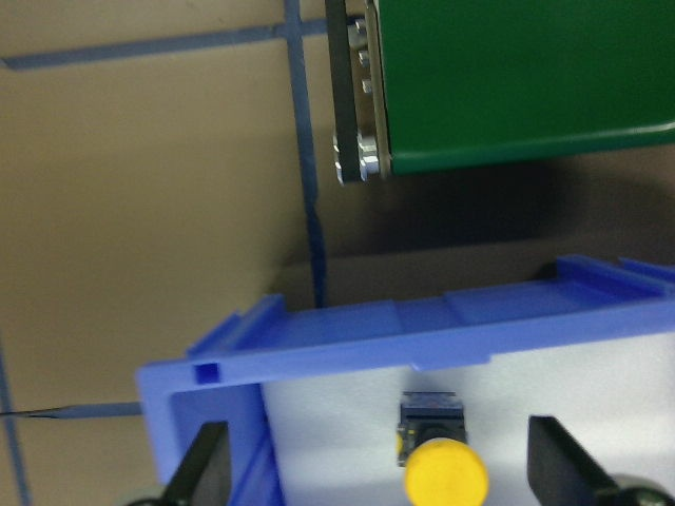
Input: how much do i slide the jaws over and up or down so they're lined up on the yellow button at (446, 474)
(A) left by 37 mm; down by 52 mm
(B) right by 37 mm; up by 52 mm
(C) left by 37 mm; up by 52 mm
(D) right by 37 mm; down by 52 mm
Output: (D)
Input: For this frame, decide whether the end effector is aligned with the blue bin at (456, 342) to within 23 mm.
(A) Yes
(B) No
Output: (B)
Input: how far away is the blue bin at (456, 342) from the camera in this shot
(A) 181 mm
(B) 358 mm
Output: (A)
Input: What is the depth gap between the gripper fingertips and the yellow button at (446, 474), along the approach direction only?
(A) 37 mm
(B) 106 mm
(C) 22 mm
(D) 63 mm
Output: (D)
